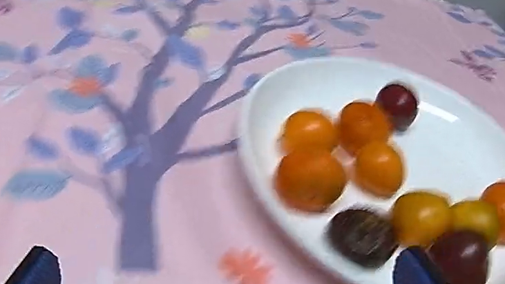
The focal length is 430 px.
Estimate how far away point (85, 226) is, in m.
0.236
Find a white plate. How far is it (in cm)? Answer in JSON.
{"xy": [456, 150], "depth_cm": 34.1}
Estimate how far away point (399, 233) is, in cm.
23.8
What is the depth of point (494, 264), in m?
0.245
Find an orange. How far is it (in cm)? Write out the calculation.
Pixel: (309, 177)
Edges: (285, 155), (332, 202)
Apparent size = √((332 - 285)² + (202 - 155)²) = 66 px
Real size ≈ 4.1 cm
Depth = focal length · real size / apparent size = 430 · 4.1 / 66 = 26.7 cm
